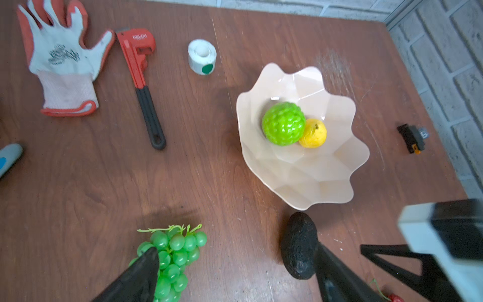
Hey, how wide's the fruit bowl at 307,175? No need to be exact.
0.23 m
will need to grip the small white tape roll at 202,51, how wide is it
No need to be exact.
0.05 m
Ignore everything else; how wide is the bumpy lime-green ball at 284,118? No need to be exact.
0.07 m
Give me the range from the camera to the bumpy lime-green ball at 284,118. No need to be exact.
0.27 m
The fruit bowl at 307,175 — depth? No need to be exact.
0.32 m
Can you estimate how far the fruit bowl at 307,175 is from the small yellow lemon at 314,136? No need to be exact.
0.07 m
